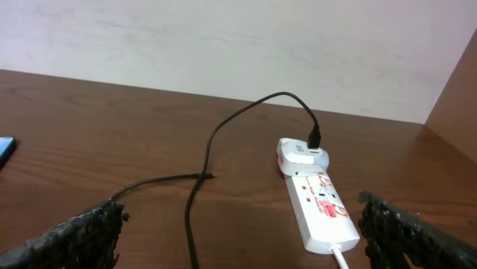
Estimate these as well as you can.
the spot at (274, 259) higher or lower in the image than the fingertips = lower
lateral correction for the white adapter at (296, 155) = right
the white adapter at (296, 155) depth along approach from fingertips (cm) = 21.5
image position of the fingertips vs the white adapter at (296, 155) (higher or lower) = lower
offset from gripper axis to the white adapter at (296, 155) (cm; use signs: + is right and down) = (8.0, 9.3)
